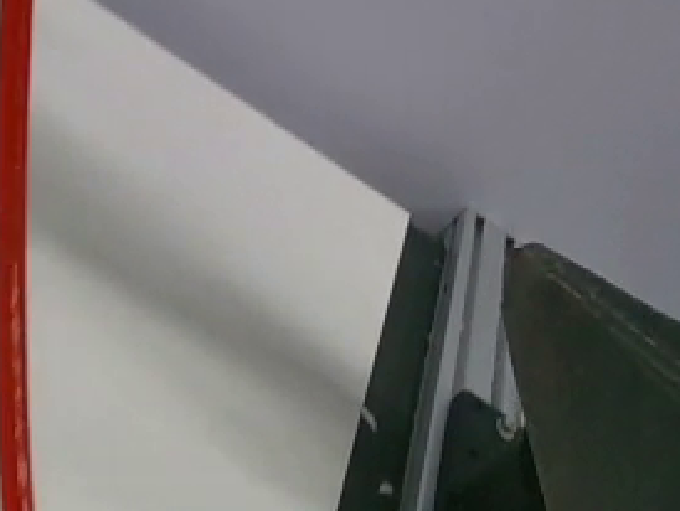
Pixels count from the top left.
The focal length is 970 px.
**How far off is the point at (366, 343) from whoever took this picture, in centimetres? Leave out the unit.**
62.8

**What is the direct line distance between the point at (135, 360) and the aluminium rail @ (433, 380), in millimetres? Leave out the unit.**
213

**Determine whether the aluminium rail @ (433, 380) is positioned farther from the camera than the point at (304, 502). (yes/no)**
yes

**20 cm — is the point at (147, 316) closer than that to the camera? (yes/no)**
no

